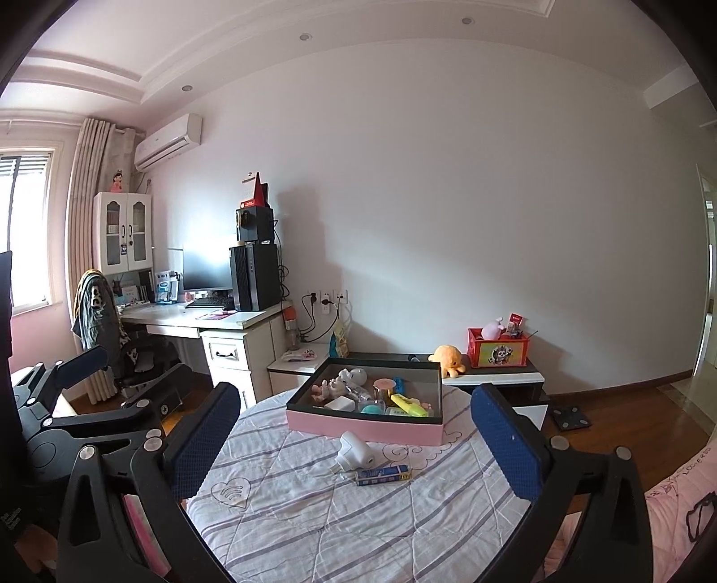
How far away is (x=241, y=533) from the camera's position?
234mm

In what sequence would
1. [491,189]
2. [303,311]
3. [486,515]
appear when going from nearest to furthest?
[486,515] → [491,189] → [303,311]

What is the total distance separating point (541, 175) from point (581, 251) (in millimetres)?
534

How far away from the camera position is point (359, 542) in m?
0.235

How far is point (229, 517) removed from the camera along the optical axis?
25.6 cm

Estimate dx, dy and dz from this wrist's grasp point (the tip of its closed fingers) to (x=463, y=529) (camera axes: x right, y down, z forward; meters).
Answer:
(0.130, 0.230, 0.102)

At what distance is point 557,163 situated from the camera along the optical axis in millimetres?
1200

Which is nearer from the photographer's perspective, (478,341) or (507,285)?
(478,341)

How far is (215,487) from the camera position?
0.308 meters

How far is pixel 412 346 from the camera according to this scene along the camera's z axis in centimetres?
161.2

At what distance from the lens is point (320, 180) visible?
61.47 inches

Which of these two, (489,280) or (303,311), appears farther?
(303,311)

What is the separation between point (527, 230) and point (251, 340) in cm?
163.9

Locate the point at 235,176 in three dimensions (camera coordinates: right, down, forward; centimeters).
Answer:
(-84.3, -93.5, 168.1)

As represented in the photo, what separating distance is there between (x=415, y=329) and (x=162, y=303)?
2007 millimetres

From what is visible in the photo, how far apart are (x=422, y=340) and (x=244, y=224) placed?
1.219 meters

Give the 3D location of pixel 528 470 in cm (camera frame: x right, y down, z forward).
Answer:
(5.3, 4.9, 6.1)

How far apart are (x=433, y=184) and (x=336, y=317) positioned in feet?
3.203

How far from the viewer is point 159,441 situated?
6.2 cm

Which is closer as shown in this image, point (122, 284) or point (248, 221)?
point (248, 221)

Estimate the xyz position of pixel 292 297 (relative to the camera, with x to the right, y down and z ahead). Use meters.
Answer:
(-0.388, -0.063, 1.729)

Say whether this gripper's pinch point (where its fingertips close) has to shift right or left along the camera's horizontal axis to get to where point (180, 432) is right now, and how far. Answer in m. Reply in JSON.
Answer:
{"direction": "left", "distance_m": 0.056}

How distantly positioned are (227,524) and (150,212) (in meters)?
2.670

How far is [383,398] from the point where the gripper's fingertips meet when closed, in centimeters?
42.3

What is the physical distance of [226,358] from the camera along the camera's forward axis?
4.253ft

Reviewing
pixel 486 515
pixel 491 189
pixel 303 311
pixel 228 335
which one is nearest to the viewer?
pixel 486 515

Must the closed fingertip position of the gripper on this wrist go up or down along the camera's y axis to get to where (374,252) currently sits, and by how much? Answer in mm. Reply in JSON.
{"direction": "up", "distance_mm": 353}
